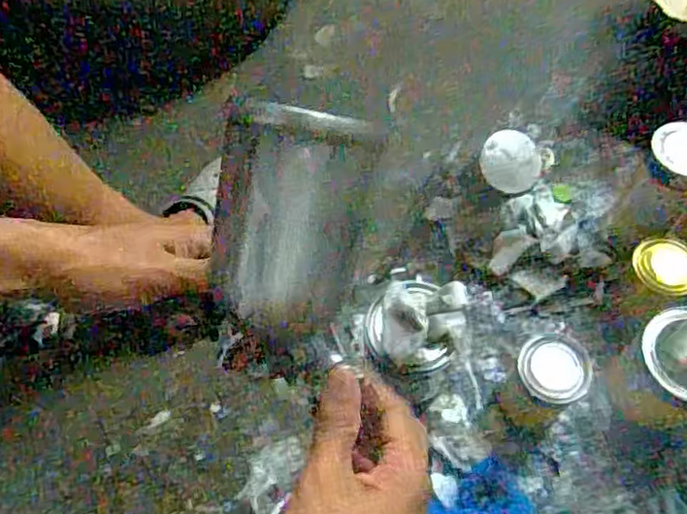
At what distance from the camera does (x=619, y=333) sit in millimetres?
792

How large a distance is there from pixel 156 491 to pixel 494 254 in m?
0.500

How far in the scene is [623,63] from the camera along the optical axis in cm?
89.8

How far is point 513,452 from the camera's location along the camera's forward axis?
74.7 cm

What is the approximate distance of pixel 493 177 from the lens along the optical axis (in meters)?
0.764

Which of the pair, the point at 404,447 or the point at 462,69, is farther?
the point at 462,69

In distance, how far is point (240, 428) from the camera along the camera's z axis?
30.49 inches

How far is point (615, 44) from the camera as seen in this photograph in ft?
2.957

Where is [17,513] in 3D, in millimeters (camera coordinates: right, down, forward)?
(-355, 280, 707)

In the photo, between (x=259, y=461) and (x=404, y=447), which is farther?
(x=259, y=461)

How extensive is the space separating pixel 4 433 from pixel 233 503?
270 mm

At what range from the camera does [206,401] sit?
784mm

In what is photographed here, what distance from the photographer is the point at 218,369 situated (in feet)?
2.592

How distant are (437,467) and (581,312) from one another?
0.881 ft

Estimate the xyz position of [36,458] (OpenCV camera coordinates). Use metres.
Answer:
(-0.348, 0.228, 0.734)

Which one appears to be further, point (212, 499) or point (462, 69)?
point (462, 69)

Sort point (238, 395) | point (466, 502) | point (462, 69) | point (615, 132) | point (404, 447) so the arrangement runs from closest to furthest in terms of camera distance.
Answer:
1. point (404, 447)
2. point (466, 502)
3. point (238, 395)
4. point (615, 132)
5. point (462, 69)

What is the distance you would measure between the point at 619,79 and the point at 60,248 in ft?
2.612

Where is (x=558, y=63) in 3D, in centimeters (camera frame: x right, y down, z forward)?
(31.2, -28.1, 94.5)

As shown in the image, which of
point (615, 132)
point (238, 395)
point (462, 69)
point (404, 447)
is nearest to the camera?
point (404, 447)

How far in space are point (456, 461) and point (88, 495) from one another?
41.9 centimetres

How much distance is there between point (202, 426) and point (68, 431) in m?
0.151

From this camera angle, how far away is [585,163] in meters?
0.923
